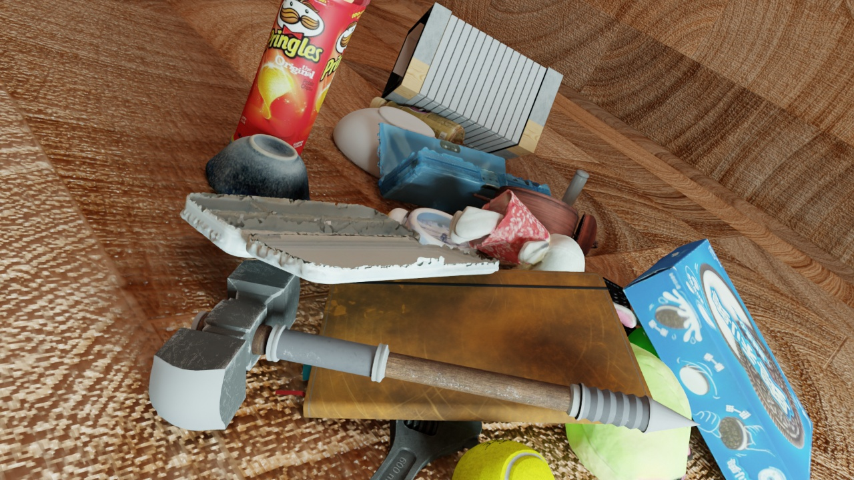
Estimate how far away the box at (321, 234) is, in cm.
49.9
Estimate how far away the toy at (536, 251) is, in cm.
61.9
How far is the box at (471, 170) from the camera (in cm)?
80.7
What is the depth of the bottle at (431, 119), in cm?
99.7
